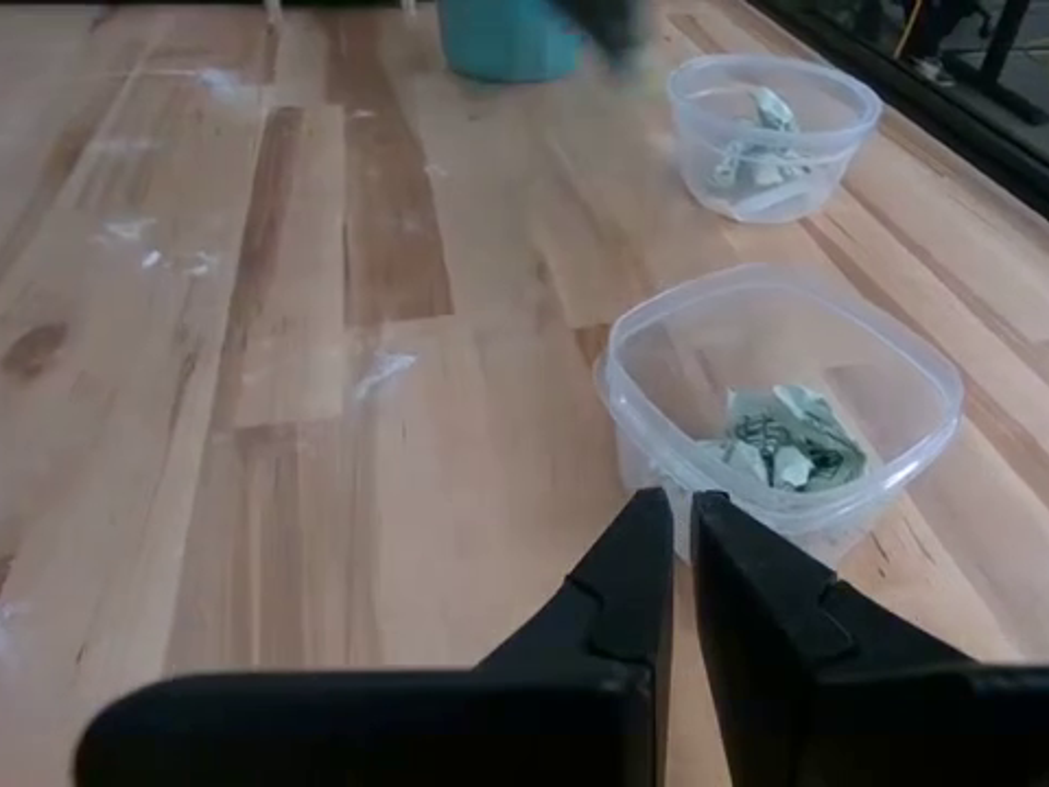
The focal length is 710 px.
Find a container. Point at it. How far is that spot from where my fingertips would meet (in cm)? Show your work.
Where the fingertips would meet: pixel (690, 517), depth ≈ 10.9 cm
Container: pixel (720, 79), depth ≈ 37.8 cm
Ahead = object depth − fingertip depth = 37.8 − 10.9 = 26.9 cm
Right of the fingertips ≈ 4.2 cm
Down from the fingertips ≈ -18.8 cm
Distance = √(ahead² + right² + down²) = √(26.9² + 4.2² + (-18.8)²) = 33.1 cm
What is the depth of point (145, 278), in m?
0.296
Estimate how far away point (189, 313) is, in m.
0.281
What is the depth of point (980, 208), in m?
0.388
